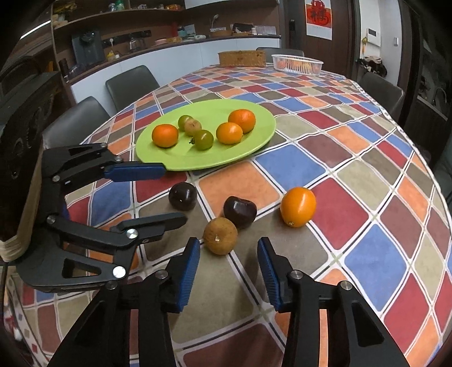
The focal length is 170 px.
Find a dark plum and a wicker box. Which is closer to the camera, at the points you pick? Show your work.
Dark plum: at (182, 195), depth ~ 15.9 cm
Wicker box: at (241, 58), depth ~ 71.5 cm
Depths: 15.9 < 71.5
Closer to the camera: dark plum
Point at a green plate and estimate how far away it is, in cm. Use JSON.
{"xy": [263, 123], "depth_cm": 23.9}
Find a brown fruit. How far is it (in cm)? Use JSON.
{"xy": [220, 235], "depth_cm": 12.4}
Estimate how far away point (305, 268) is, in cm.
12.1
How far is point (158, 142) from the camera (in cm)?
22.4
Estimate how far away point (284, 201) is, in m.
0.142
